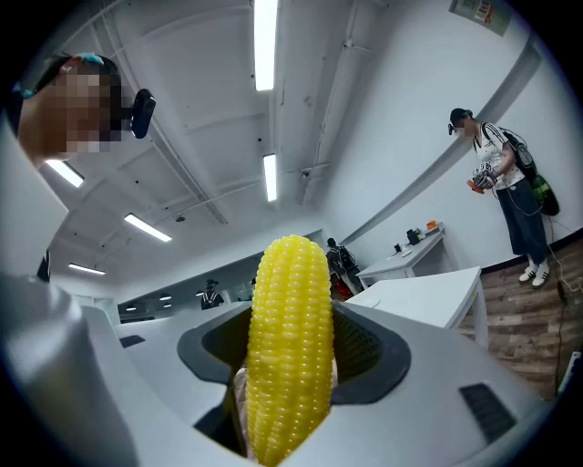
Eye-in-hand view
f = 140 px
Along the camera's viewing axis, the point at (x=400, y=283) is 0.74 m out.
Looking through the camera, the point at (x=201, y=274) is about 3.38 m away.
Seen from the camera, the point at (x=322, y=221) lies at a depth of 4.25 m.
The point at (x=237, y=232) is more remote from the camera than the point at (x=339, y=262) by 1.01 m.
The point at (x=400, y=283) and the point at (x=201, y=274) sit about 4.26 m from each other.
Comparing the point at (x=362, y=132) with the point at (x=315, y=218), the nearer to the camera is the point at (x=362, y=132).
